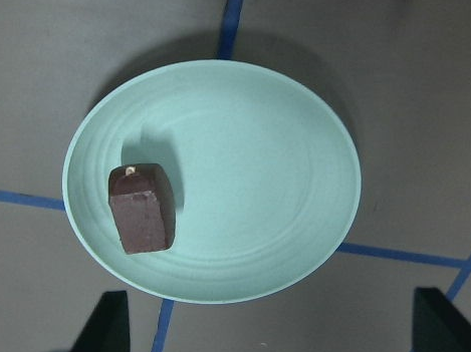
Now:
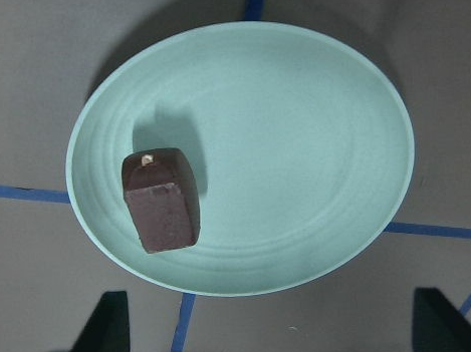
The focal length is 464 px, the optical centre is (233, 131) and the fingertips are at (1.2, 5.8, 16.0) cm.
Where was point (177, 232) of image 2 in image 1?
[152, 235]
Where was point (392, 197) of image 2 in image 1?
[344, 218]
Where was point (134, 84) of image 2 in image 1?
[124, 107]
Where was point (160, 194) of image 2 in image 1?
[139, 200]
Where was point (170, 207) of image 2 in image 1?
[147, 212]
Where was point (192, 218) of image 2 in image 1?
[166, 224]
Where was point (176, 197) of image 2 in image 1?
[153, 204]
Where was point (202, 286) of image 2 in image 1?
[177, 292]
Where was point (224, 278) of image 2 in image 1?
[198, 286]
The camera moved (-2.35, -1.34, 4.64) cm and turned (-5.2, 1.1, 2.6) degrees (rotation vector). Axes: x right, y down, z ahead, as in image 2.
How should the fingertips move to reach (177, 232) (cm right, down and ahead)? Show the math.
Same point in image 1: (152, 235)
Lens distortion: small
Corrected for the turn = (152, 235) rotated by (5.2, -1.1, -2.6) degrees = (148, 196)
Disparity in y = 196 - 232 = -36 px
Pixels from centre = 196 - 131 = 65 px
Depth = (focal length · move down - pixels from centre · move ahead) / disparity = (464 · (-1.34) - 65 · 4.64) / (-36) = (-621.76 - 301.6) / (-36) = -923.36 / (-36) = 25.6 cm
Right of the camera = (x - centre x) · depth / focal length = (177 - 233) · 25.6 / 464 = -3.1 cm
Down from the camera = (y - centre y) · depth / focal length = (232 - 131) · 25.6 / 464 = 5.6 cm
Offset = (right, down, depth) - fingertips = (-3.1, 5.6, 25.6) - (1.2, 5.8, 16.0) = (-4.3, -0.2, 9.6) cm
Between the fingers? no
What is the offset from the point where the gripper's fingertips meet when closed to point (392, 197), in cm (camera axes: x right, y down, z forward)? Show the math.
Same point in image 1: (344, 218)
Lens distortion: small
Corrected for the turn = (344, 218) rotated by (5.2, -1.1, -2.6) degrees = (336, 170)
Disparity in x = 336 - 392 = -56 px
Pixels from centre = 336 - 233 = 103 px
Depth = (focal length · move right - pixels from centre · move ahead) / disparity = (464 · (-2.35) - 103 · 4.64) / (-56) = (-1090.4 - 477.92) / (-56) = -1568.32 / (-56) = 28.0 cm
Right of the camera = (x - centre x) · depth / focal length = (392 - 233) · 28.0 / 464 = 9.6 cm
Down from the camera = (y - centre y) · depth / focal length = (197 - 131) · 28.0 / 464 = 4.0 cm
Offset = (right, down, depth) - fingertips = (9.6, 4.0, 28.0) - (1.2, 5.8, 16.0) = (8.4, -1.8, 12.0) cm
Between the fingers? no
